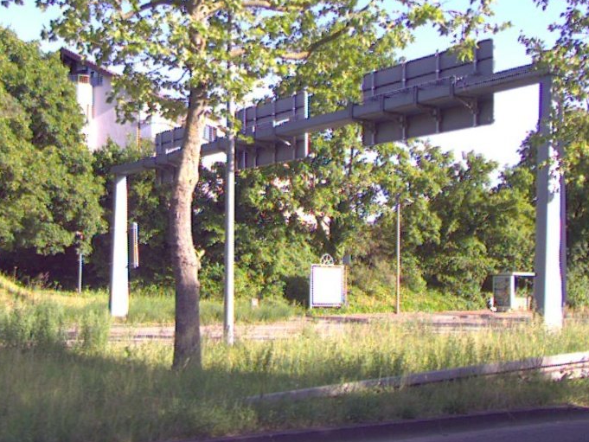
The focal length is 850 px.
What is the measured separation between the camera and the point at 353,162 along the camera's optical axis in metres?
46.0

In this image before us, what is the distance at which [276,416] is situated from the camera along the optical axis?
24.1 feet

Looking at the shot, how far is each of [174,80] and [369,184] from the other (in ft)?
119

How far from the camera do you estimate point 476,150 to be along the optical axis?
54401 millimetres

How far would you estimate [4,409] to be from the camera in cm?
593

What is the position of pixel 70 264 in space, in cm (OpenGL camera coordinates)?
(-1337, -245, -4952)

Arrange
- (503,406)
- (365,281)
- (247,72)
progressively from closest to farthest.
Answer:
(503,406)
(247,72)
(365,281)

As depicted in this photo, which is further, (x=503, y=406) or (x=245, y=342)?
(x=245, y=342)

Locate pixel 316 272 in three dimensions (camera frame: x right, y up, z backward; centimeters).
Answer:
(98, -263, -4535)

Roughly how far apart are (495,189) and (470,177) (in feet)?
11.3

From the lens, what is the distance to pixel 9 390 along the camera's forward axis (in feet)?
22.8

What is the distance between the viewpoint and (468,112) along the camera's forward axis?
73.7ft

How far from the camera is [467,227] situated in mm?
55294

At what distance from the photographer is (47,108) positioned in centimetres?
4033

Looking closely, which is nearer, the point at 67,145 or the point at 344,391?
the point at 344,391

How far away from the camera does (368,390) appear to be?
819 centimetres

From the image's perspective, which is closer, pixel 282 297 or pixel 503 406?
pixel 503 406

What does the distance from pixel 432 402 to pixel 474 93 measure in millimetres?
14845

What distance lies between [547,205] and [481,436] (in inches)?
500

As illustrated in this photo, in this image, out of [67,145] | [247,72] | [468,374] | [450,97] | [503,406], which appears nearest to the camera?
[503,406]

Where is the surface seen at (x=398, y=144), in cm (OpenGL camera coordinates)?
(526, 382, -4713)

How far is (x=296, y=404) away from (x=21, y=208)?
30230 mm

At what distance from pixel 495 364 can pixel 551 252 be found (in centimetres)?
1058
